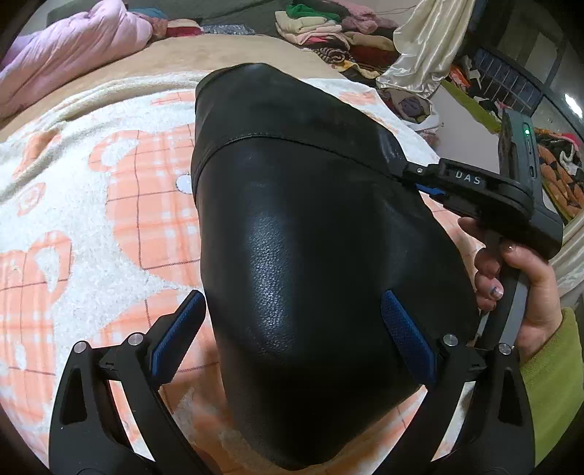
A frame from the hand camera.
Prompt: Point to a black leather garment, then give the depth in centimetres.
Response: (292, 227), 10.8 centimeters

